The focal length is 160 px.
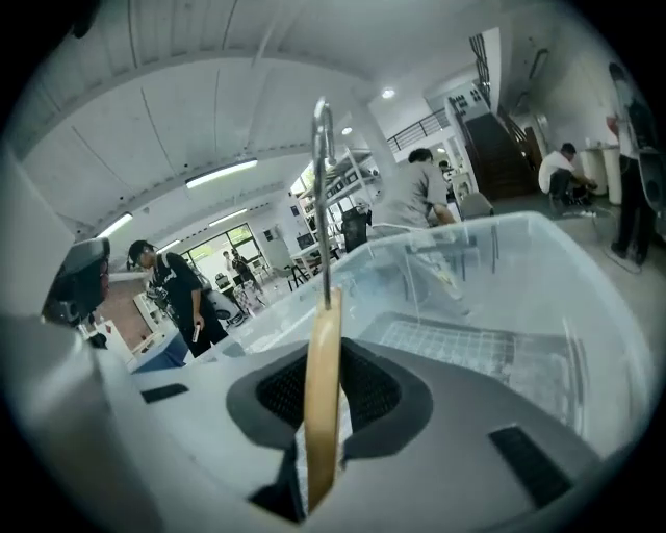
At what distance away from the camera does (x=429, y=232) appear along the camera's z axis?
1.076 ft

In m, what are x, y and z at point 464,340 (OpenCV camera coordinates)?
(0.342, 0.200, 0.314)

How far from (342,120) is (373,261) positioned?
9.652 feet

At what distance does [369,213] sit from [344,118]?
1770mm

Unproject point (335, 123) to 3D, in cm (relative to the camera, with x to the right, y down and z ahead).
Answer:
(4.6, -245.1, 219.8)

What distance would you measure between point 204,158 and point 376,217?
2.775 meters

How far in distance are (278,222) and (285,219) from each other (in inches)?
12.25

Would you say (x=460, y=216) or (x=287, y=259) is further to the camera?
(x=287, y=259)

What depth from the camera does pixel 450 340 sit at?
1.113ft

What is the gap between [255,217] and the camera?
5.265 m

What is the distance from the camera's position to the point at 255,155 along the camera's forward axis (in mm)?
2411

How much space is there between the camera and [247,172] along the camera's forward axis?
2.909 meters

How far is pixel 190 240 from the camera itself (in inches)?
175.29

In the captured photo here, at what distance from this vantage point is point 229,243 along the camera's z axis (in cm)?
516.7

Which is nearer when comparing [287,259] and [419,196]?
[419,196]

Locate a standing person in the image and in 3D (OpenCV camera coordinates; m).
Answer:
[423,198], at (0.599, -0.439, 0.920)

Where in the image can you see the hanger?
(323,396)

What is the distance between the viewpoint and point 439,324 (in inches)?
15.55
